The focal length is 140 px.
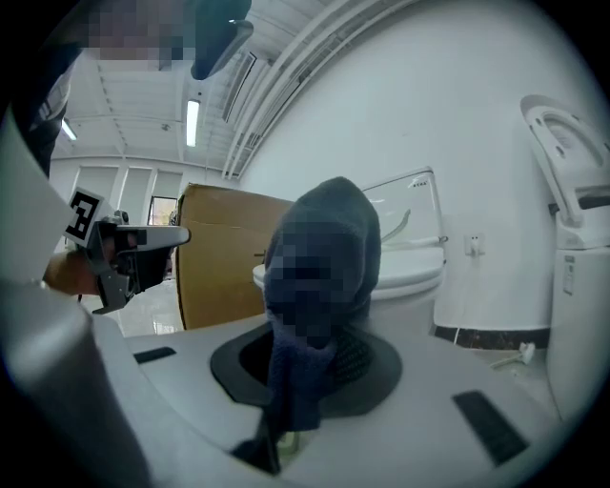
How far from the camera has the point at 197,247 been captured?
1.150 feet

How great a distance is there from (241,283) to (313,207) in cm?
42.8

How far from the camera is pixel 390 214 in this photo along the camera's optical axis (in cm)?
47.9

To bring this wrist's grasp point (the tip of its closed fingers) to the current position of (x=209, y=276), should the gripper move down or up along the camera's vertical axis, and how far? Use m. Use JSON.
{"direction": "down", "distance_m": 0.052}

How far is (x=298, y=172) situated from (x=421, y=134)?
41.89 inches

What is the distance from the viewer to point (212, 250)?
375 mm

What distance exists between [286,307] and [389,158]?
2.915 feet

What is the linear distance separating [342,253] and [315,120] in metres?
1.617

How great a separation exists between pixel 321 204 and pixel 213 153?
4.216 meters

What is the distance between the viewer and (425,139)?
1.652ft

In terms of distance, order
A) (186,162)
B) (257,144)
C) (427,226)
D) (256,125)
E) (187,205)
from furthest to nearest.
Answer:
1. (186,162)
2. (257,144)
3. (256,125)
4. (427,226)
5. (187,205)

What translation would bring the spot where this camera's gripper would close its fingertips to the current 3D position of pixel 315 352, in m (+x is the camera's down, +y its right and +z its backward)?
(0.010, 0.011, 0.037)

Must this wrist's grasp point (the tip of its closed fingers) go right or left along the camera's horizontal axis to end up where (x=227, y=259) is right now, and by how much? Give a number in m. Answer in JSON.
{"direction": "left", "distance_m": 0.240}

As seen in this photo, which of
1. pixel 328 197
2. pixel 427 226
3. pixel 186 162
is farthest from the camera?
pixel 186 162

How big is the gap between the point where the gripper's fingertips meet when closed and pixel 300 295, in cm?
4.3

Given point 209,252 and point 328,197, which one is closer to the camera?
point 328,197

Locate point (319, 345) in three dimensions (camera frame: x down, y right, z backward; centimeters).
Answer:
(5.9, 0.6, -7.1)

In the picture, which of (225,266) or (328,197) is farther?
(225,266)

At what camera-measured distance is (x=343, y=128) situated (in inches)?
35.74

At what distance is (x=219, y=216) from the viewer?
0.392m

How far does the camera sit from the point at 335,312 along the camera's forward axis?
0.073 meters

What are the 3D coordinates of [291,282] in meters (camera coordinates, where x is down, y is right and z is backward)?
(0.022, -0.009, -0.073)

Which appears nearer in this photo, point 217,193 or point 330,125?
point 217,193

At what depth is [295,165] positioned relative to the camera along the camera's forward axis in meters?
1.380

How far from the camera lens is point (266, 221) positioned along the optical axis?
1.608ft

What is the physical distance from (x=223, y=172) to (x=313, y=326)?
416.0cm

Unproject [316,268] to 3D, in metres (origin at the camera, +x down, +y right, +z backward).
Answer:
(0.014, 0.004, -0.073)
